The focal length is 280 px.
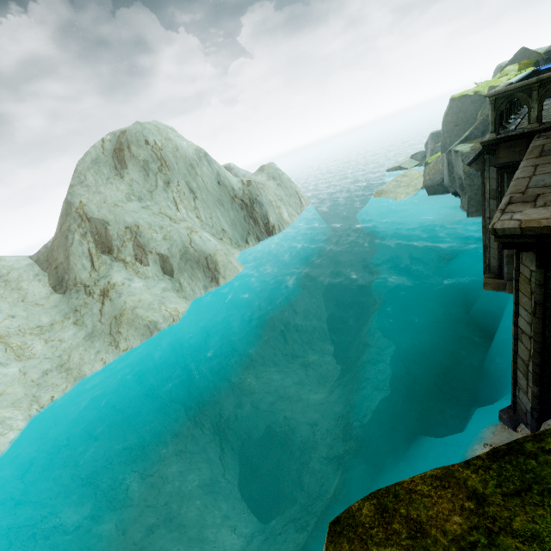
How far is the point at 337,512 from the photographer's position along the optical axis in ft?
31.2

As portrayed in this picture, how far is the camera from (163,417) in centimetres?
1541

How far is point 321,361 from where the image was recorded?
21562 millimetres

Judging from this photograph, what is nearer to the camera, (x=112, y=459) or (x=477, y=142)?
(x=112, y=459)

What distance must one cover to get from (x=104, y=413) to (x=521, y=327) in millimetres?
18022

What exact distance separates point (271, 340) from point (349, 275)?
13824 millimetres

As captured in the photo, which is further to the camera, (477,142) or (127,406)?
(477,142)

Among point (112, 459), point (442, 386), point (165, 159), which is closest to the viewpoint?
point (442, 386)

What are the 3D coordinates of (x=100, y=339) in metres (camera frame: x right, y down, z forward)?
(-10.51, 3.85, 16.53)

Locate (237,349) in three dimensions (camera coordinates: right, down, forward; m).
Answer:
(-2.60, 5.00, 18.72)

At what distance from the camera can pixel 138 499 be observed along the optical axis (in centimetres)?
1267

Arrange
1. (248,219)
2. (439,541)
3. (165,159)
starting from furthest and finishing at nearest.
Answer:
(248,219), (165,159), (439,541)

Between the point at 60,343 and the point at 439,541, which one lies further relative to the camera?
the point at 60,343

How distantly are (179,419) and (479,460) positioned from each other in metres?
16.6

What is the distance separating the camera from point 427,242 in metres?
23.7

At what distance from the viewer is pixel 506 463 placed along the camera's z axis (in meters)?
2.17

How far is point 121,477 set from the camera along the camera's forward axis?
13172 mm

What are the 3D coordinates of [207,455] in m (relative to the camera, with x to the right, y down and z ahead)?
(-3.76, 10.00, 15.34)

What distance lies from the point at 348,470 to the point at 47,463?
13361mm

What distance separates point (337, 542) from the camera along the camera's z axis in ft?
7.72

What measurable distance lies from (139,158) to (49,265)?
35.9 ft

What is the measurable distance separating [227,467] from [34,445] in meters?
9.33

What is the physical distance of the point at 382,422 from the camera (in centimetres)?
1170
